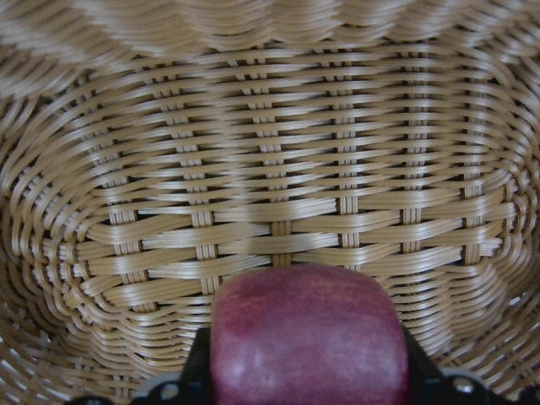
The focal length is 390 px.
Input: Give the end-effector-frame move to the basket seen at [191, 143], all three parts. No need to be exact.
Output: left: 43 millimetres, then up: 81 millimetres, then forward: 2 millimetres
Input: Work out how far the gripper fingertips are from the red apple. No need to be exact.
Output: roughly 41 millimetres
